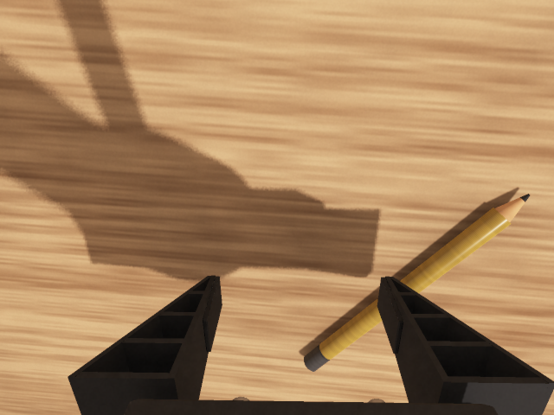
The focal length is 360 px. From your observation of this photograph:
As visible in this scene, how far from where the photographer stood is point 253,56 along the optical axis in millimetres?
128

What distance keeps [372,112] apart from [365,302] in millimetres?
91

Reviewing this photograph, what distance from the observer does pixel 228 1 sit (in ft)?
0.398

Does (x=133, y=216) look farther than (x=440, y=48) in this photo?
Yes

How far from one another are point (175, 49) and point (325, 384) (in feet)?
0.602

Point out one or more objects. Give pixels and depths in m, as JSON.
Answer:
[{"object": "pen", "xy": [419, 278], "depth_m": 0.156}]

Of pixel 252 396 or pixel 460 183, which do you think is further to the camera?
pixel 252 396

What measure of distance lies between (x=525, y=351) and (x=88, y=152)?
22.9 centimetres

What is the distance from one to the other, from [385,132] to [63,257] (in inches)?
6.22

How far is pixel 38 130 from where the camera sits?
14.5 centimetres

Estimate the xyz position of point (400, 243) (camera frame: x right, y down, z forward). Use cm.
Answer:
(5.5, 1.6, 15.8)

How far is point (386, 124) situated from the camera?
136mm

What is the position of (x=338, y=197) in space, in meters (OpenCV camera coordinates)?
(0.026, -0.004, 0.150)

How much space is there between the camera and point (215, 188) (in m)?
0.152

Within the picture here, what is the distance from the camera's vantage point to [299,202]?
152 mm

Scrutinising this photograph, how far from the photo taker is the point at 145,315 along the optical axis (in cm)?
18.5

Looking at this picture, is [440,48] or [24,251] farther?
[24,251]

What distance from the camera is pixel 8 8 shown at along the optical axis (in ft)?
0.413
